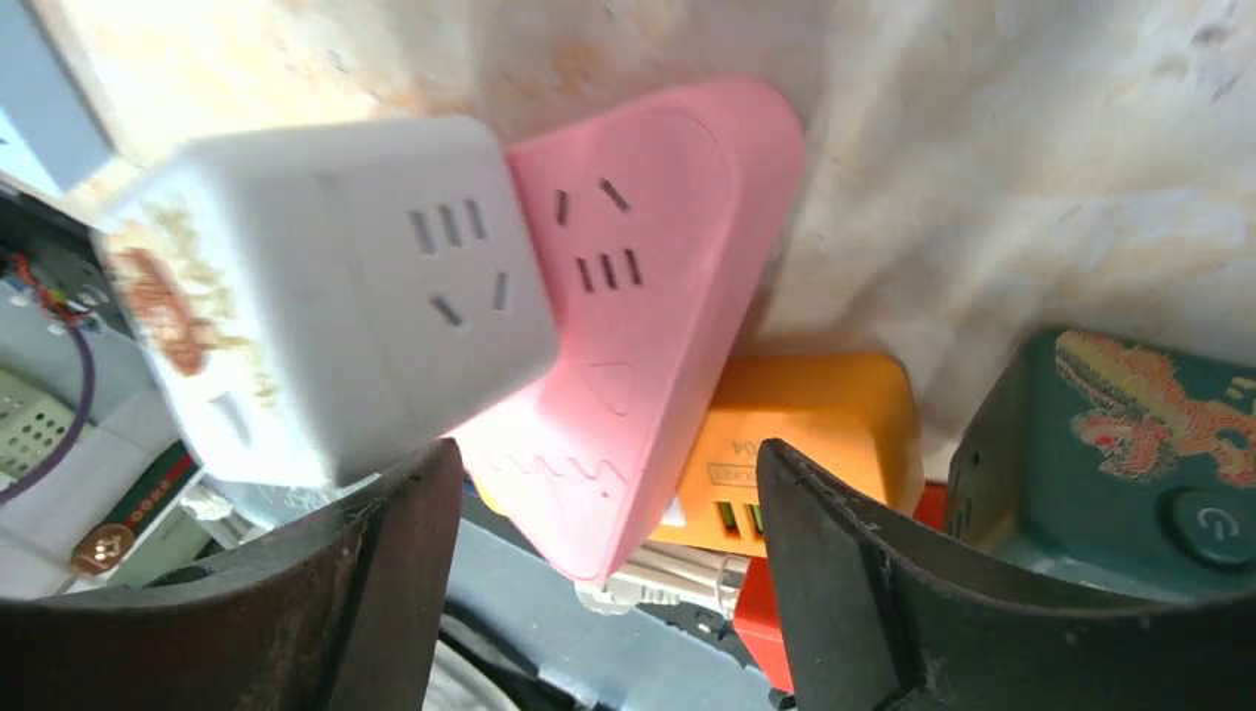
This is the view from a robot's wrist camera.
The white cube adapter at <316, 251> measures 0.073 m across.
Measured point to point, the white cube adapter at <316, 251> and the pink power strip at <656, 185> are 0.057 m apart.
